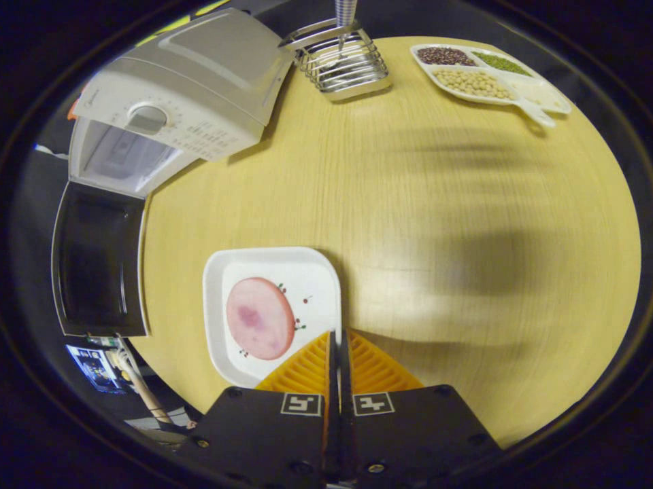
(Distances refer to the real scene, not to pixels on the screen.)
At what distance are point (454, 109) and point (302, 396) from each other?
0.24m

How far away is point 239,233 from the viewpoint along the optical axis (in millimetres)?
210

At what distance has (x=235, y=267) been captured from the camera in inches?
7.79

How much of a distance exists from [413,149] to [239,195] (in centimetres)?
17.9

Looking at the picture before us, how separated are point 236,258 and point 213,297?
0.06 meters

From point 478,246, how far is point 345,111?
0.585 ft

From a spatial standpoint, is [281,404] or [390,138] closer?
[281,404]

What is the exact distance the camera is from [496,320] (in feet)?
0.33

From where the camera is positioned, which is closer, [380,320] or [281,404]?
[281,404]

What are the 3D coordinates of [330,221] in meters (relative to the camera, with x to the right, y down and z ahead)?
(0.003, -0.020, 0.165)

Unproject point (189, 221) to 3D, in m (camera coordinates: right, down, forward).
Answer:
(-0.197, -0.039, 0.267)

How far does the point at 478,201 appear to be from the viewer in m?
0.12

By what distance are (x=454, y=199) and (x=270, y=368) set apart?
21.7 centimetres

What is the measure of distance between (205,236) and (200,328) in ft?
0.45

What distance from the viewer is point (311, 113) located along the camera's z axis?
0.19m

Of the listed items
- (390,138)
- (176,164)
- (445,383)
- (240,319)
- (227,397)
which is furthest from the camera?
(176,164)

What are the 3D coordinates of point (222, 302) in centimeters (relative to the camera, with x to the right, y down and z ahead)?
(-10.8, 6.8, 20.1)

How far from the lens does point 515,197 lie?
0.10 meters

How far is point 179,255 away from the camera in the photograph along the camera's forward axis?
0.27m

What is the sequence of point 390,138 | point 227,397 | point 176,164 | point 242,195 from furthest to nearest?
point 176,164 → point 242,195 → point 390,138 → point 227,397

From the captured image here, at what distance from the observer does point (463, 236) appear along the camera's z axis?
12.0 cm

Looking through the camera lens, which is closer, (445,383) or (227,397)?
(227,397)

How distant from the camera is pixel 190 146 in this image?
17.5 cm
